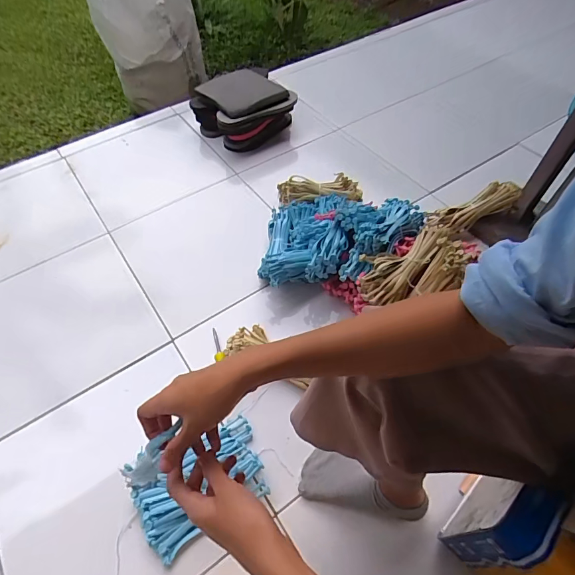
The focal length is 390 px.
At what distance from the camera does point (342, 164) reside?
139.1 cm

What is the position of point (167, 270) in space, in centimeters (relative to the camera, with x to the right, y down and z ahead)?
(-34.5, -4.9, 112.5)

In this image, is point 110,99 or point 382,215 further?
point 110,99

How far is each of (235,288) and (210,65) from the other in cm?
121.2

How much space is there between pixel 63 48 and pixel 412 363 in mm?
2491

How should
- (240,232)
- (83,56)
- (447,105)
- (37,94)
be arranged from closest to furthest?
(240,232) < (447,105) < (37,94) < (83,56)

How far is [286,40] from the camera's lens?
194.7 cm

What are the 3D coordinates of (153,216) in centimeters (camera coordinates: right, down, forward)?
(-35.6, -18.8, 104.0)

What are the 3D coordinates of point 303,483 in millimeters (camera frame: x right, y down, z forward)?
(26, 331, 659)

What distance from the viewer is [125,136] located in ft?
3.958

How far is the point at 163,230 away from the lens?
41.98 inches

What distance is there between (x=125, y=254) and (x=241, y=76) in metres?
0.622

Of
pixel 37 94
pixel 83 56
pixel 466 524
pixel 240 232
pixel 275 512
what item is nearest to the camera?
pixel 466 524

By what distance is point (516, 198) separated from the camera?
0.892 m

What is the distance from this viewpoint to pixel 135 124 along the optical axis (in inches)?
48.41

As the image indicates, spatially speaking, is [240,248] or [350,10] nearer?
[240,248]

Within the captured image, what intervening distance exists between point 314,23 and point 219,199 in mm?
1526

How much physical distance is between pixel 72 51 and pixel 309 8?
124.2 centimetres

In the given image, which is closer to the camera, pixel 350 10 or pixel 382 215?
pixel 382 215

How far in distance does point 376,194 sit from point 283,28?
985mm

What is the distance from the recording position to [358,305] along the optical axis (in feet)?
2.457

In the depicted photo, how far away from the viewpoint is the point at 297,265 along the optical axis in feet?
2.678

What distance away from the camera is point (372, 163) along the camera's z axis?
4.761ft
